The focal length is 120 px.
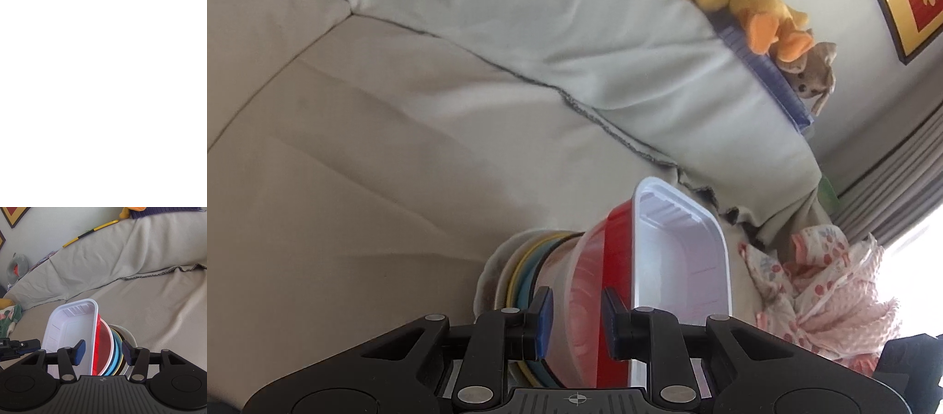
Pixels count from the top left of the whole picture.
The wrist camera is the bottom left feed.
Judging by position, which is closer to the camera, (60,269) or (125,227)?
(125,227)

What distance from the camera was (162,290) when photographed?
0.39m

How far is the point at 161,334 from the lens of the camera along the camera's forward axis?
28.0 centimetres

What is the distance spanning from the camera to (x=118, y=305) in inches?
17.32

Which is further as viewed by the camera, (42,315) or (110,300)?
(42,315)

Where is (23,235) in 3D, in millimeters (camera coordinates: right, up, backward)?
(-734, 698, -745)

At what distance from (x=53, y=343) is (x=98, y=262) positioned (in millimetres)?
474

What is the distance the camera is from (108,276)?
59.2 centimetres

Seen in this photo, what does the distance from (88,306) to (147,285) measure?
0.31 meters

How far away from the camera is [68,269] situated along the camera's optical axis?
0.65m

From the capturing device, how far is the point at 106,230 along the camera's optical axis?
1.499 ft

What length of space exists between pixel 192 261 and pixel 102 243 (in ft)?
1.43

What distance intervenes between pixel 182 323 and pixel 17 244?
1399mm

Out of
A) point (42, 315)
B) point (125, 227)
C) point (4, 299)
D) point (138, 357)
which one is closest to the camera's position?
point (138, 357)

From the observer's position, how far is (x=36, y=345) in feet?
0.68

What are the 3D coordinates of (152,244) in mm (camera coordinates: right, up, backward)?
(213, 291, -430)

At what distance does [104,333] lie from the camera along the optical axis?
0.714ft
